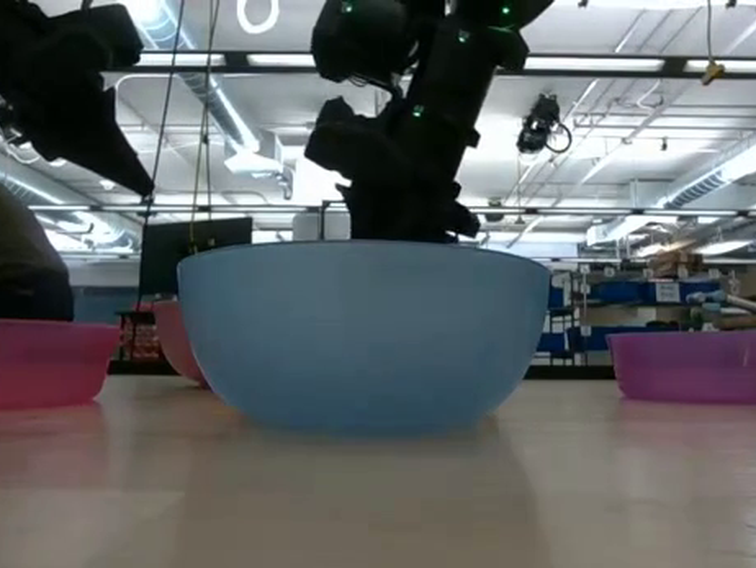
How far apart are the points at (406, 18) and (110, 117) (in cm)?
23.4
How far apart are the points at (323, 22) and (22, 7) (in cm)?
21.2
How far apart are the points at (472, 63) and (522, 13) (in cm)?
7.8
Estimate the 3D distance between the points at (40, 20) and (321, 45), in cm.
20.1
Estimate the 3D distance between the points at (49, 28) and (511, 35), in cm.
33.1
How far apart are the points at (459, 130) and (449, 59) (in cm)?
4.9
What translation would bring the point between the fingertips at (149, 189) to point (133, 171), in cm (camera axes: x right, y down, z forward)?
-0.5, -1.1, -1.8
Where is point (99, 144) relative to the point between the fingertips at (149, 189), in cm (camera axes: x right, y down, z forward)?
-2.3, -2.7, -3.5
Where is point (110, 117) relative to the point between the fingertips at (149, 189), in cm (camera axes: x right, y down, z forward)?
-1.3, -4.7, -3.8
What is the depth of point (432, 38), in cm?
38.2
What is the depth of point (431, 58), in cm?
37.9
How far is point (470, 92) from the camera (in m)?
0.38
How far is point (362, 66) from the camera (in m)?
0.40
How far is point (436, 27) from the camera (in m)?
0.38
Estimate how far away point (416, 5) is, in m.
0.39
